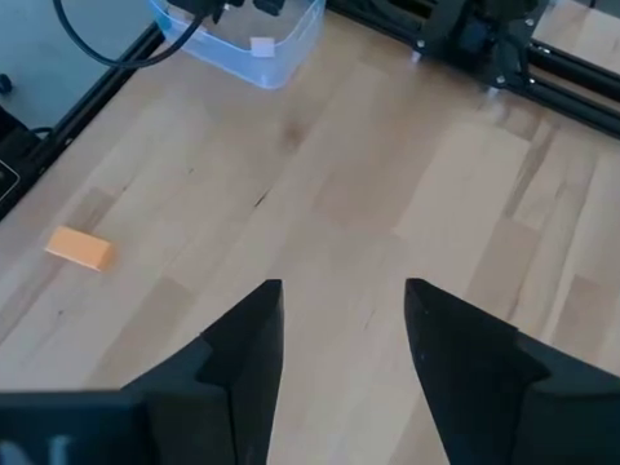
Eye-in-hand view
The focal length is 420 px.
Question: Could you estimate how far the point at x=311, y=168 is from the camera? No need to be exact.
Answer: around 0.49 metres

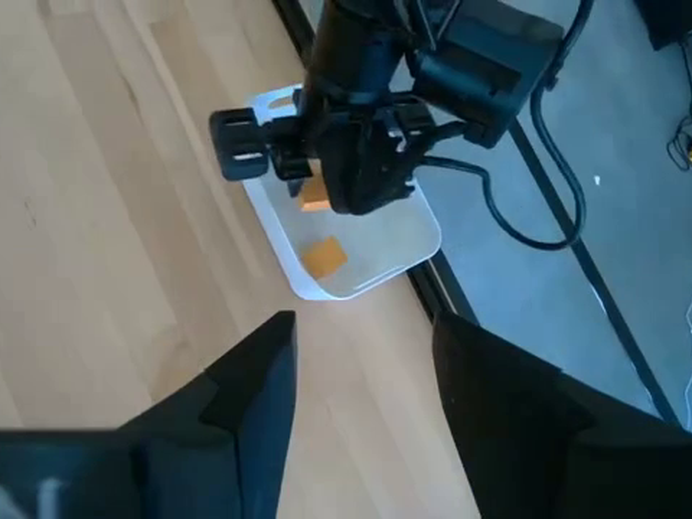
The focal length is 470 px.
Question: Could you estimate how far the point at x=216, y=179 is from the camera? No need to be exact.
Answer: around 0.46 metres

